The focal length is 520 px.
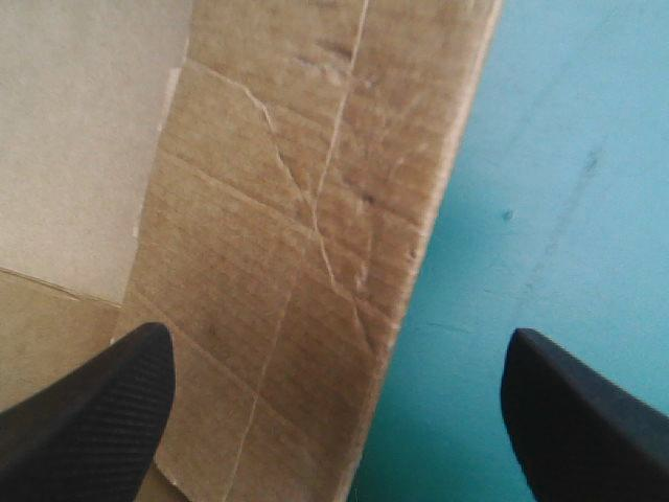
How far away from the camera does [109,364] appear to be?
0.314 feet

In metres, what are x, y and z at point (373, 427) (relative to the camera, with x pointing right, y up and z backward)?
(0.018, -0.090, -0.234)

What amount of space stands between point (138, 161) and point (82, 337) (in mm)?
82

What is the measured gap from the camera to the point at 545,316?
0.216 meters

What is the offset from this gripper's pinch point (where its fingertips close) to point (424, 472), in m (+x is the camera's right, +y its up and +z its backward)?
(0.040, -0.078, -0.112)

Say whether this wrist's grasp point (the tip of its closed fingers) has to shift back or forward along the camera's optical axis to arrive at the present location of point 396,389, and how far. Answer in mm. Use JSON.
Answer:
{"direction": "forward", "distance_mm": 107}

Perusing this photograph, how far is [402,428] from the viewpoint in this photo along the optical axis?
0.232 metres

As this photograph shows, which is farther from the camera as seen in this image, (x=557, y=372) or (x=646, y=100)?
(x=646, y=100)

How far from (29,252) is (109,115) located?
7.3 centimetres

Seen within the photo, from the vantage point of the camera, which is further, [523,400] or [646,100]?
[646,100]

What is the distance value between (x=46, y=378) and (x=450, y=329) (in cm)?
17.8

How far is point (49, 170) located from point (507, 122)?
197mm

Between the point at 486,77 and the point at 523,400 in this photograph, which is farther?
the point at 486,77

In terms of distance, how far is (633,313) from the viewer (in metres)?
0.212

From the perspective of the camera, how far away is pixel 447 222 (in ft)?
0.708

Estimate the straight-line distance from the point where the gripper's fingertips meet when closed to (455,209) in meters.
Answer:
0.112

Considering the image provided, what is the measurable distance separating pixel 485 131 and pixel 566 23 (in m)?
0.049

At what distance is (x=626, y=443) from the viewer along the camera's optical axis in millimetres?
75

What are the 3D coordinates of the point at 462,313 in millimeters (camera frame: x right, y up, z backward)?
(55, -37, -220)

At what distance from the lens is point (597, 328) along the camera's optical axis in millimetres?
214

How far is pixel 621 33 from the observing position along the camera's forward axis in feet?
0.652

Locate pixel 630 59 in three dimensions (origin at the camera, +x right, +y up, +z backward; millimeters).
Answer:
(114, 64, -199)

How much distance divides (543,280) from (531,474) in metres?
0.120

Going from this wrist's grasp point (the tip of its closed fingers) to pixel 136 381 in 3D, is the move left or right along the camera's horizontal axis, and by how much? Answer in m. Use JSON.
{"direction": "left", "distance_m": 0.039}

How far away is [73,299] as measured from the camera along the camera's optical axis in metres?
0.232
